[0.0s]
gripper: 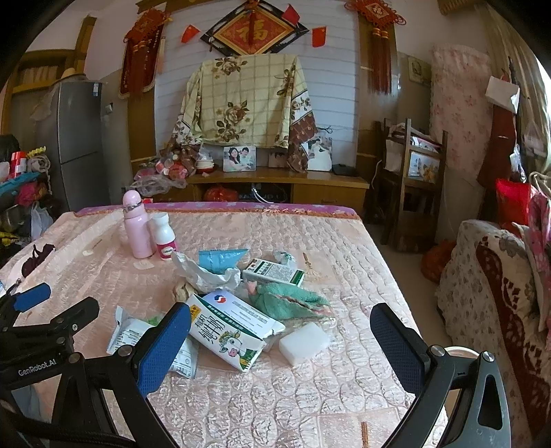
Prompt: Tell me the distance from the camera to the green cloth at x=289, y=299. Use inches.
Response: 11.8

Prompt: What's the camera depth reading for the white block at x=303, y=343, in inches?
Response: 9.9

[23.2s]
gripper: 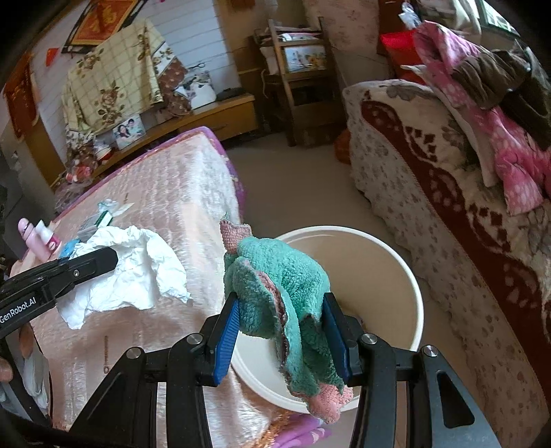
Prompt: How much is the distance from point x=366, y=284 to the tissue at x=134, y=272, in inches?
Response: 13.6

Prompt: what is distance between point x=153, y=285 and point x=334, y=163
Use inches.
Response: 45.5

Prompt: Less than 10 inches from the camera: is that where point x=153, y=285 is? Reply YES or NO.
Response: YES

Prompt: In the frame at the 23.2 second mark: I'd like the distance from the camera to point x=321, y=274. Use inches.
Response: 4.7

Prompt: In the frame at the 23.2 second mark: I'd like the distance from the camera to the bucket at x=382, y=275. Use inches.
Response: 11.7

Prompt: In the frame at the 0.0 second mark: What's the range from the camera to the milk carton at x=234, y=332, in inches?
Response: 9.4

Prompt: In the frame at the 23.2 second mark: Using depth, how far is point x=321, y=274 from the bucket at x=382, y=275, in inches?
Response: 9.0

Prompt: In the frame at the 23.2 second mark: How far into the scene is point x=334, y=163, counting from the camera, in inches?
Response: 43.5

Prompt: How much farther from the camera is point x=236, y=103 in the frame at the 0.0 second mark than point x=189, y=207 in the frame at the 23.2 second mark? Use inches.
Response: 39.1

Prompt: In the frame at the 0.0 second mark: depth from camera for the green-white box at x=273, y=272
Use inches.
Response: 15.2

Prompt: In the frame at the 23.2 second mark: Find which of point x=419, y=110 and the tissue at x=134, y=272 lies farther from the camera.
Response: point x=419, y=110

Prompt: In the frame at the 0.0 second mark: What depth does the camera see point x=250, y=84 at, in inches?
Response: 47.8

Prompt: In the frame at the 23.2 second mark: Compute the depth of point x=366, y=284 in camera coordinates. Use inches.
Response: 13.7

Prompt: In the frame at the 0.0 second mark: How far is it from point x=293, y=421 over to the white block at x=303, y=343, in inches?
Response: 4.2

